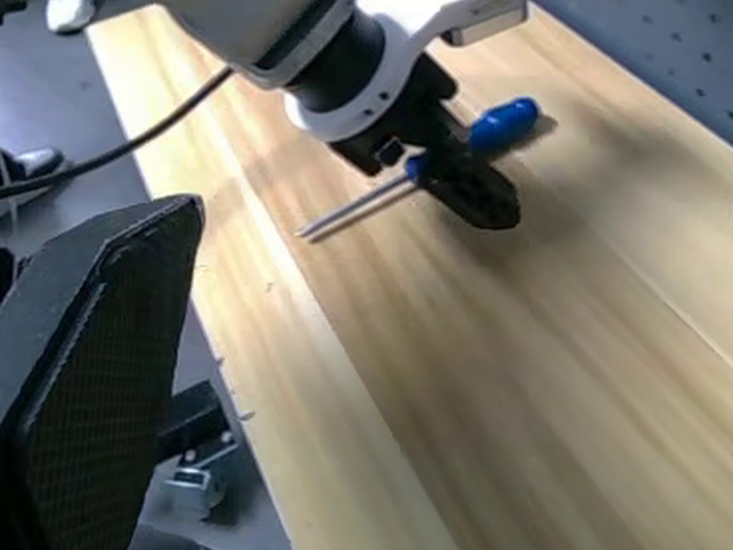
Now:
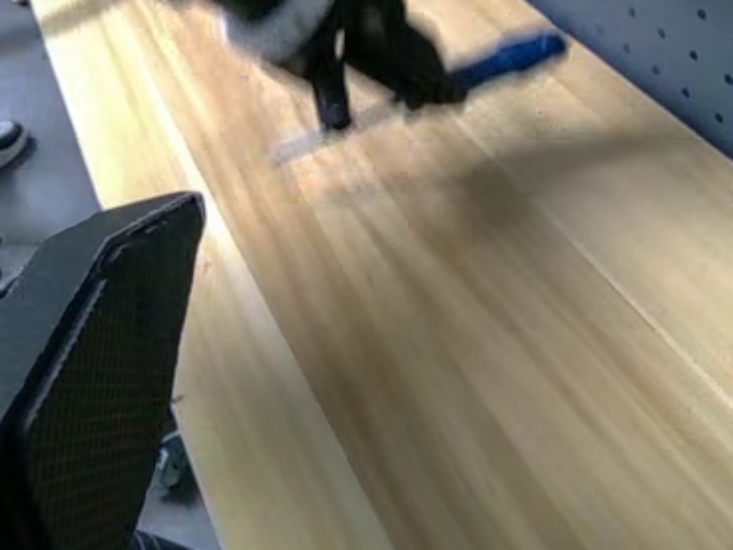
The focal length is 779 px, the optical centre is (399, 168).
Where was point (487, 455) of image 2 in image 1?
[554, 473]
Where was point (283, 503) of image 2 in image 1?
[358, 521]
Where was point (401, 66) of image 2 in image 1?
moved
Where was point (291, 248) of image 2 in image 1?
[354, 274]
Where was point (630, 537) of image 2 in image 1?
out of view
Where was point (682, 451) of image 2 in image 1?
out of view
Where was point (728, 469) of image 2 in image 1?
out of view
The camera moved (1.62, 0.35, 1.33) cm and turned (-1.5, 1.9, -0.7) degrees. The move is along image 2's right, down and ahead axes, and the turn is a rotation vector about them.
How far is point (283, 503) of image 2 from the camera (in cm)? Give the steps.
Match in image 1: (358, 521)
Lens distortion: small
With the camera's turn undone = (358, 521) rotated by (1.5, -1.9, 0.7) degrees = (329, 497)
Shift in x = 329 - 283 = 46 px
Pixels from centre = 329 - 399 = -70 px
Depth = (focal length * move right - pixels from centre * move ahead) / shift = (779 * 1.62 - (-70) * 1.33) / 46 = (1261.98 - (-93.1)) / 46 = 1355.08 / 46 = 29.5 cm
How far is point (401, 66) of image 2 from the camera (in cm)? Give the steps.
Match in image 1: it moved, so can't triangulate
Estimated depth: about 34.8 cm
